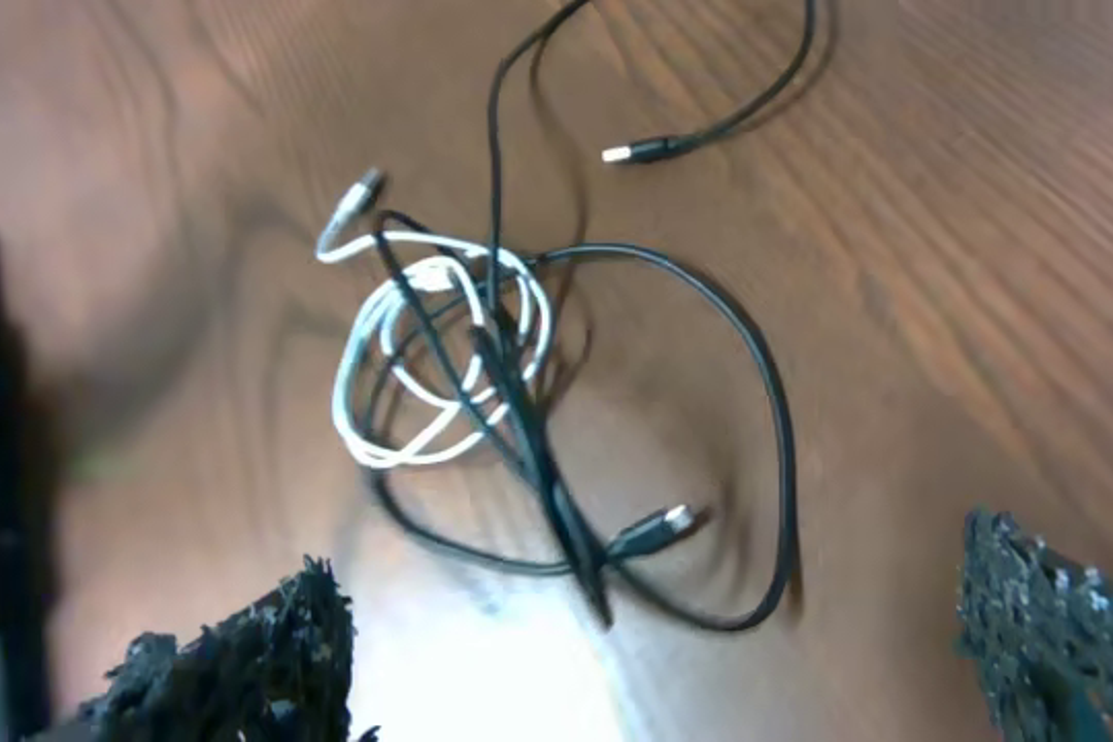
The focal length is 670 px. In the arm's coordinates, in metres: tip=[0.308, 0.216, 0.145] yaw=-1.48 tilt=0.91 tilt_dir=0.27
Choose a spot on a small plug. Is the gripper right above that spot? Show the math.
Small plug: at (664, 526)
Spot straight below the gripper: (732, 664)
Offset right in the image ≈ -0.022 m
Offset up in the image ≈ 0.048 m
Image right, in the arm's axes = (cos(yaw), sin(yaw)) = (cos(-1.48), sin(-1.48)) = (0.091, -0.996)
Image up, in the arm's axes = (-sin(yaw), cos(yaw)) = (0.996, 0.091)
Move = offset right * image right + offset up * image up = -0.022 * (0.091, -0.996) + 0.048 * (0.996, 0.091) = (0.046, 0.026) m
Goal = tip + move = (0.308, 0.216) + (0.046, 0.026) = (0.354, 0.242) m
Distance to move = sqrt(0.046^2 + 0.026^2) = 0.053 m
Lined up (within 0.02 m)? 0.053 >= 0.02, so no
